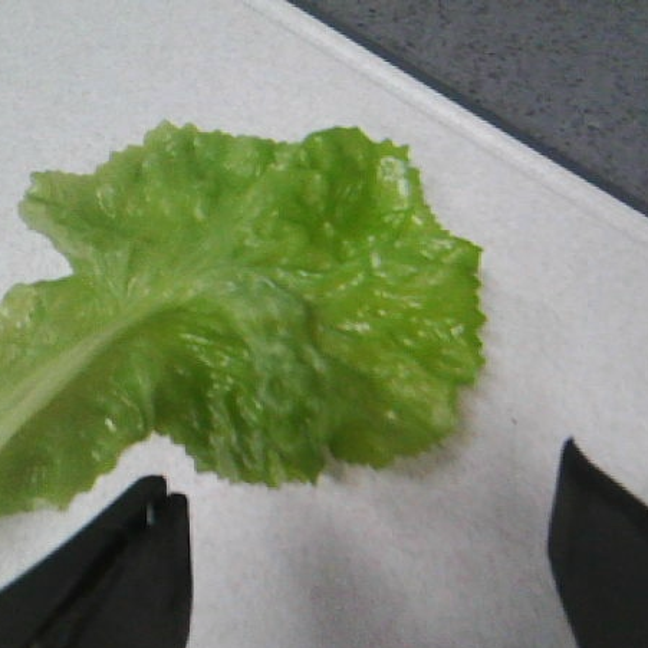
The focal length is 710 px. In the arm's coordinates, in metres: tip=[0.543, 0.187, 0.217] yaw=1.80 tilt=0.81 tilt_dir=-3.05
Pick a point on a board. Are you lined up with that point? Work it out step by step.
Board: at (589, 345)
Going straight down, the gripper lands at: (332, 574)
Offset right in the image ≈ 0.078 m
Offset up in the image ≈ 0.066 m
Image right, in the arm's axes = (cos(yaw), sin(yaw)) = (cos(1.80), sin(1.80)) = (-0.227, 0.974)
Image up, in the arm's axes = (-sin(yaw), cos(yaw)) = (-0.974, -0.227)
Move = offset right * image right + offset up * image up = 0.078 * (-0.227, 0.974) + 0.066 * (-0.974, -0.227) = (-0.082, 0.061) m
New position = tip + move = (0.543, 0.187) + (-0.082, 0.061) = (0.461, 0.248) m
Distance to move = sqrt((-0.082)^2 + 0.061^2) = 0.102 m
Lined up (within 0.02 m)? 0.102 >= 0.02, so no
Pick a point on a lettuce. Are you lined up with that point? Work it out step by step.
Lettuce: at (227, 354)
Going straight down, the gripper lands at: (332, 574)
Offset right in the image ≈ -0.029 m
Offset up in the image ≈ 0.052 m
Image right, in the arm's axes = (cos(yaw), sin(yaw)) = (cos(1.80), sin(1.80)) = (-0.227, 0.974)
Image up, in the arm's axes = (-sin(yaw), cos(yaw)) = (-0.974, -0.227)
Move = offset right * image right + offset up * image up = -0.029 * (-0.227, 0.974) + 0.052 * (-0.974, -0.227) = (-0.044, -0.040) m
New position = tip + move = (0.543, 0.187) + (-0.044, -0.040) = (0.499, 0.147) m
Distance to move = sqrt((-0.044)^2 + (-0.040)^2) = 0.059 m
Lined up (within 0.02 m)? 0.059 >= 0.02, so no
